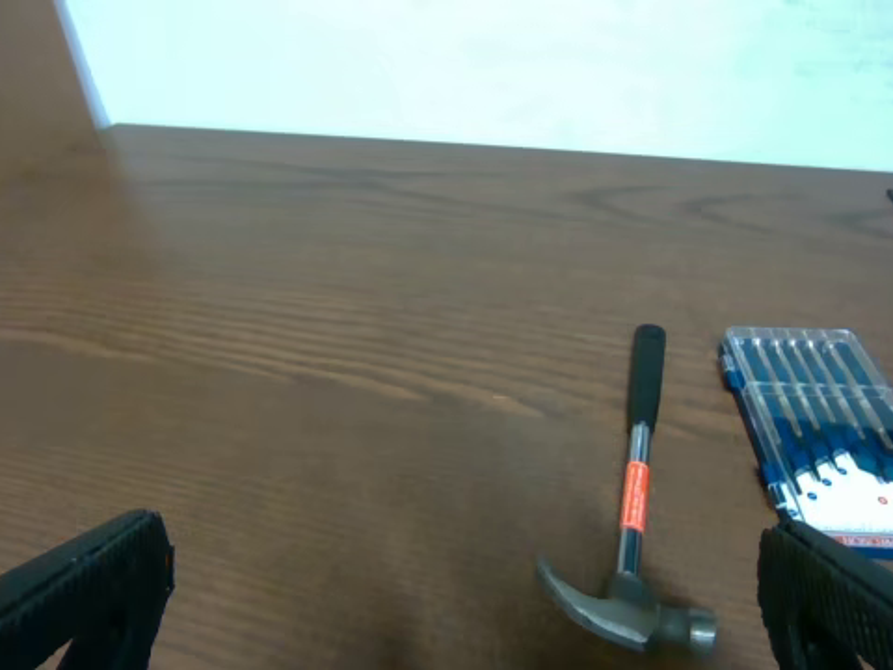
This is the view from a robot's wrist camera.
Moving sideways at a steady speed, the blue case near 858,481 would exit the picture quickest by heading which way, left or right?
right

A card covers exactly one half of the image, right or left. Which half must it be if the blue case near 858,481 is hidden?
right

